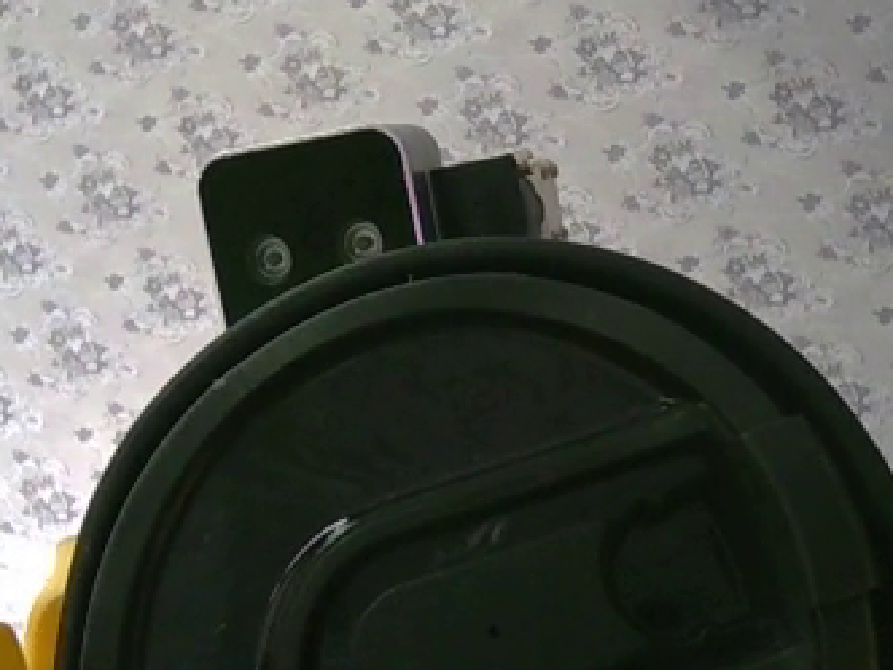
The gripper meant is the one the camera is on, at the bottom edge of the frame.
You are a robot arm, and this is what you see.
sideways offset of the takeout coffee at column 488, row 617 from fingertips: 0.4 cm to the left
